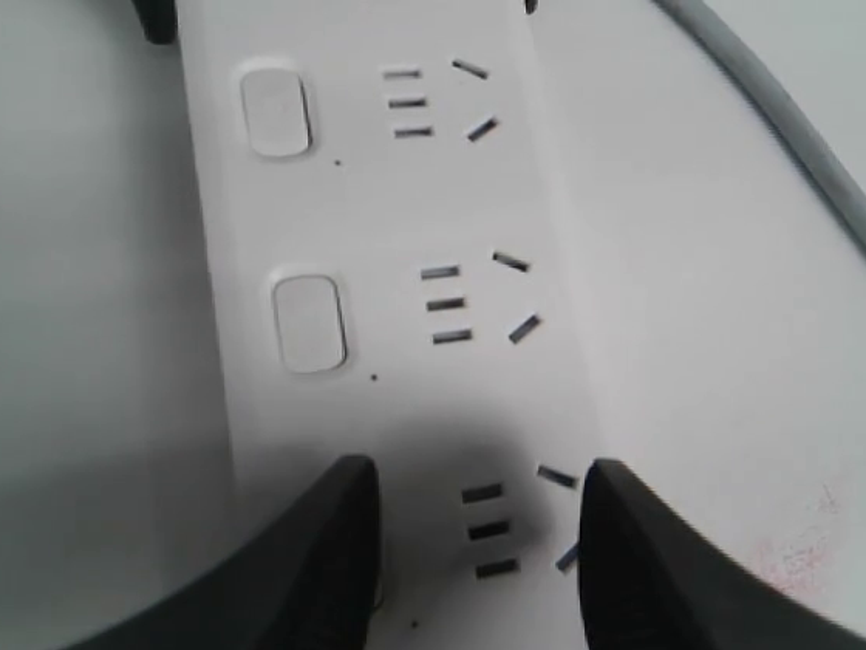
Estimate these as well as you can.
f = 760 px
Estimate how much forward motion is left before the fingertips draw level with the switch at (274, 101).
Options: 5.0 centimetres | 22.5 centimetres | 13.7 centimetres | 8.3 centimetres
5.0 centimetres

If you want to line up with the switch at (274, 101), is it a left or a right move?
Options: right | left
left

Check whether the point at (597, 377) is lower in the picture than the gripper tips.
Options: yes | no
no

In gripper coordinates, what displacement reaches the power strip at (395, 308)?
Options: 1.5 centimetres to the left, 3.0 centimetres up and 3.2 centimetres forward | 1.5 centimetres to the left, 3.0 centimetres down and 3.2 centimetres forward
1.5 centimetres to the left, 3.0 centimetres up and 3.2 centimetres forward

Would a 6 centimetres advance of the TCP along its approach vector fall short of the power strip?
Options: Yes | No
No

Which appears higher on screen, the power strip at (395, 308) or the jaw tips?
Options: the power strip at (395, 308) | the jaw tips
the power strip at (395, 308)

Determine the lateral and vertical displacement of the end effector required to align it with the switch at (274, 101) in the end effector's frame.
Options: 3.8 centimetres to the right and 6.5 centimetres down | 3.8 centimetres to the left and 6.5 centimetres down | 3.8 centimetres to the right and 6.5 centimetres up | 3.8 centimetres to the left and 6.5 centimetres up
3.8 centimetres to the left and 6.5 centimetres up

